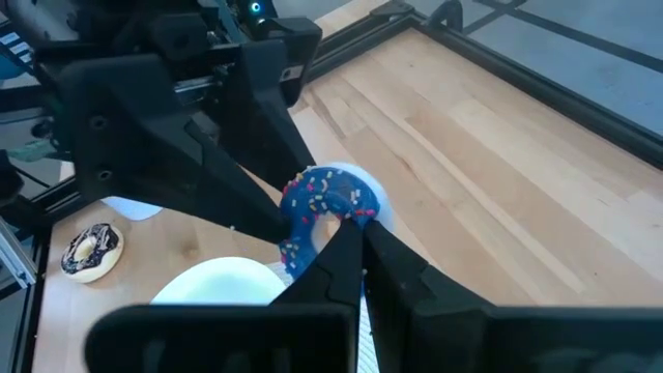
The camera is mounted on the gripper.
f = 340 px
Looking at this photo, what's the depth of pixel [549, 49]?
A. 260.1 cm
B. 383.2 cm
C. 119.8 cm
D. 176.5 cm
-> D
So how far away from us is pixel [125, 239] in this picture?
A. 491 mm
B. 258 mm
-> A
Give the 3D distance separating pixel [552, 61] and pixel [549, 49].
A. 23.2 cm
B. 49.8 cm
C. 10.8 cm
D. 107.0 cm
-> C
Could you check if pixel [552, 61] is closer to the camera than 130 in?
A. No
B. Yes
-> B
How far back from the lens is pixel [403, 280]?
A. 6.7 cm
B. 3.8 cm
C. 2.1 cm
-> A
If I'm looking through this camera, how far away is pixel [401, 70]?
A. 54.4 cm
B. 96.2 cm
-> A
